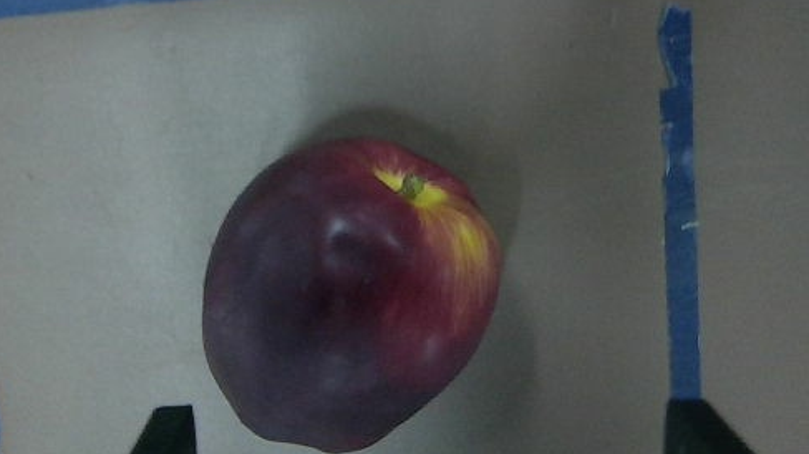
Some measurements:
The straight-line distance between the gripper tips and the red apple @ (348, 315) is 3.7cm.
